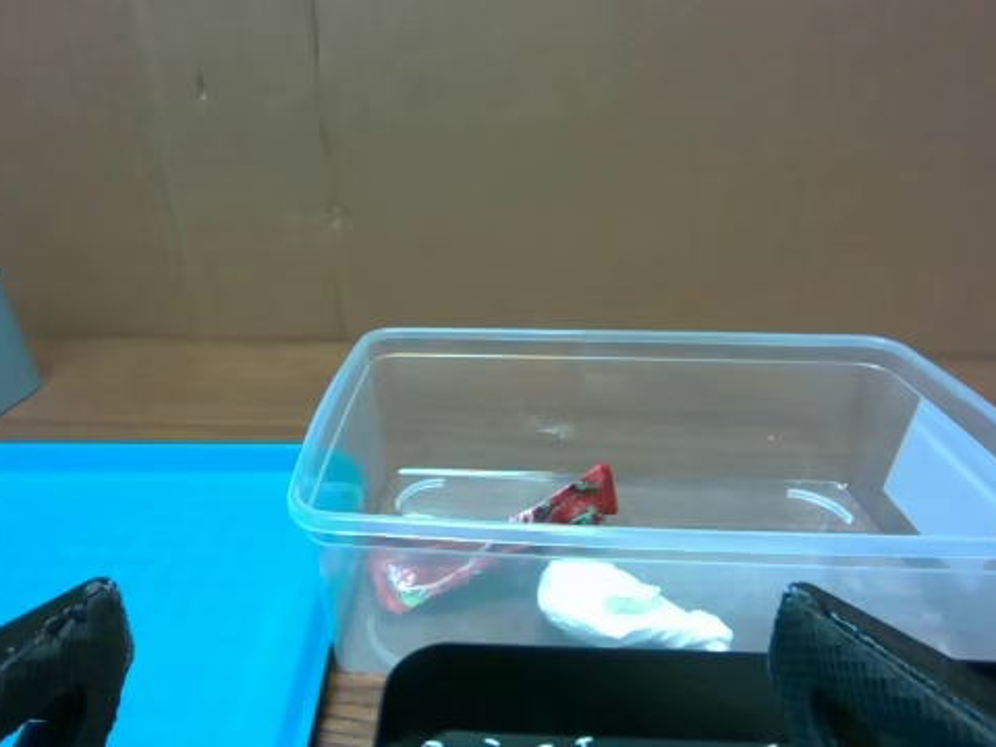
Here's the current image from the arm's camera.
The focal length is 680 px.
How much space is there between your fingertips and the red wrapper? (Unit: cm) About 17.9 centimeters straight-line.
